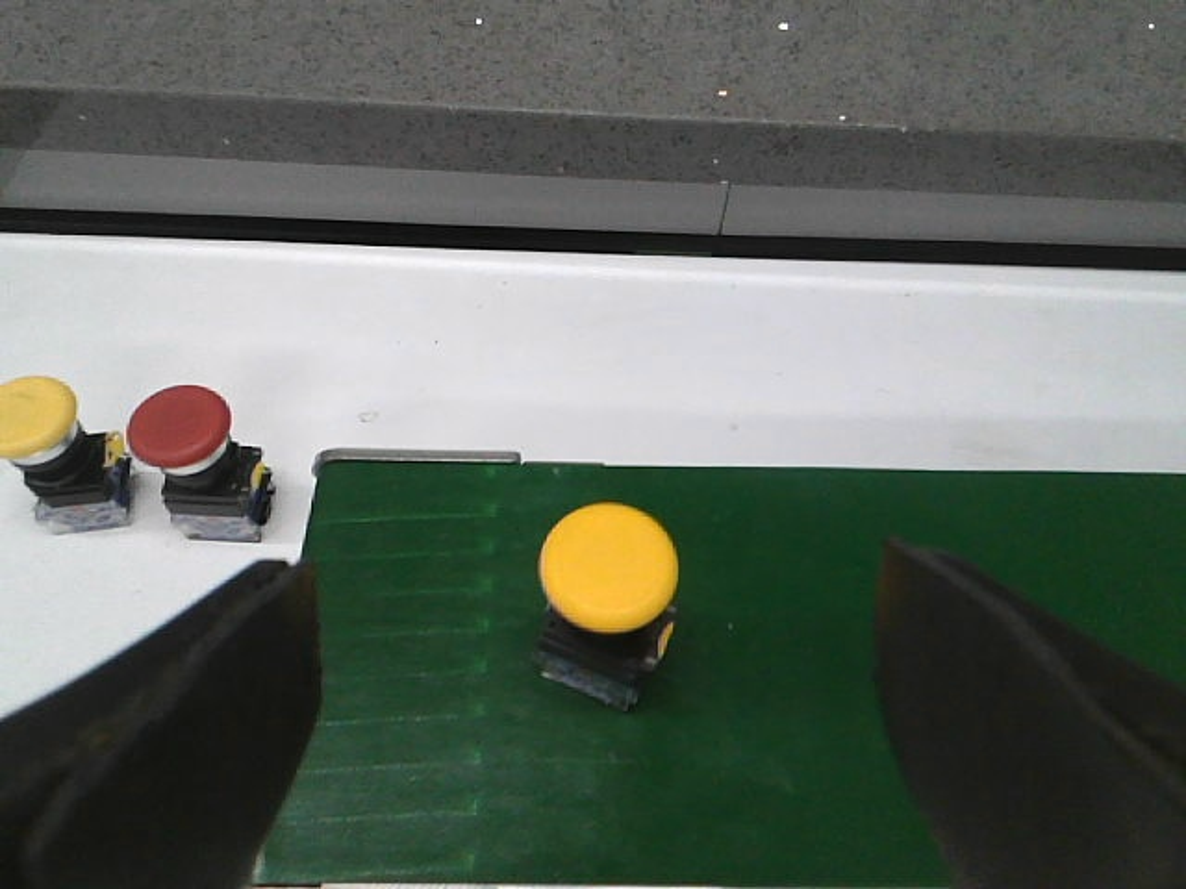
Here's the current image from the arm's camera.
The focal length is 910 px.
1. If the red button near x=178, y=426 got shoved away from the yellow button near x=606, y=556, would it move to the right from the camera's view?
No
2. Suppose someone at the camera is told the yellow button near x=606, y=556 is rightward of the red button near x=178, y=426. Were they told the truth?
Yes
